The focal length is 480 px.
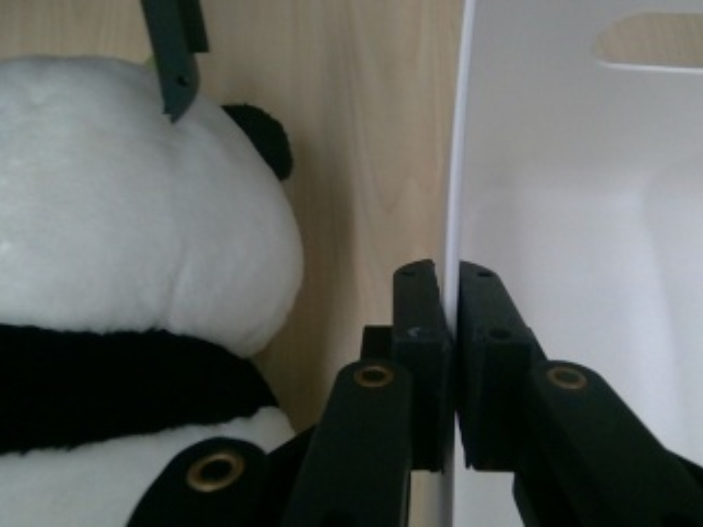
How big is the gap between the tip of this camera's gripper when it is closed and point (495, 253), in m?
0.136

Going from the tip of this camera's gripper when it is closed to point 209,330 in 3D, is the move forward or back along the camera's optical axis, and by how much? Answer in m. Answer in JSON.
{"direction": "forward", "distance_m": 0.044}

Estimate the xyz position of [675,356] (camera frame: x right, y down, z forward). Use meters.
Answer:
(0.156, 0.045, 0.217)

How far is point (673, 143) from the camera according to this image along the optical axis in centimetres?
20.6

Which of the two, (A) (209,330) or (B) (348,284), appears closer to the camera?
(A) (209,330)

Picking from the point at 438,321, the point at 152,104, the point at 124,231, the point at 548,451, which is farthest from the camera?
the point at 152,104

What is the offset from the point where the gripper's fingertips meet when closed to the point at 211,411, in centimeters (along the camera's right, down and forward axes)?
(-5.8, 3.6, 2.9)

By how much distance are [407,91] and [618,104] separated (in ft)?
0.361

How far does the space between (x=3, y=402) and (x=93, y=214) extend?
0.052 m

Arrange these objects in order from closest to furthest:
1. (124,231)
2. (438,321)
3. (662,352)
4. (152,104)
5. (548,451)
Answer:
(548,451), (438,321), (124,231), (152,104), (662,352)

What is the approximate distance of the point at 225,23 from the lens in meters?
0.278

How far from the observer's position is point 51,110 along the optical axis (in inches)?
5.87

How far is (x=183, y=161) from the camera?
6.11 inches

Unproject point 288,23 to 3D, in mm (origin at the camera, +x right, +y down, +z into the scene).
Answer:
(-35, -138, 276)

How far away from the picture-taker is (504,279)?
232 mm

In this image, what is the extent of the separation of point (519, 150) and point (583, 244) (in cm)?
5.8

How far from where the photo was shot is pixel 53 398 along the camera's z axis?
12.5cm

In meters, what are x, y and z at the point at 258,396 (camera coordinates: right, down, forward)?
(-0.030, 0.043, 0.157)

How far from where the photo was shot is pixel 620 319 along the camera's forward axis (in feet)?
0.731

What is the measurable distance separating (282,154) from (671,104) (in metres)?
0.162

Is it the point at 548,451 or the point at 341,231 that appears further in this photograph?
the point at 341,231

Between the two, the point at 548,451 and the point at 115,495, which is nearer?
the point at 548,451

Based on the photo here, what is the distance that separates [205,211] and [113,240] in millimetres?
27

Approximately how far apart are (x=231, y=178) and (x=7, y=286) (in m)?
0.068

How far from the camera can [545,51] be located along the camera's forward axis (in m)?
0.173

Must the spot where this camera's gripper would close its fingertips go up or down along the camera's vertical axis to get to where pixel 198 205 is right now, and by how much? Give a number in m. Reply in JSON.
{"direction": "up", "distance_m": 0.025}

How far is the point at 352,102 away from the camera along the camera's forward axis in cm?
26.1
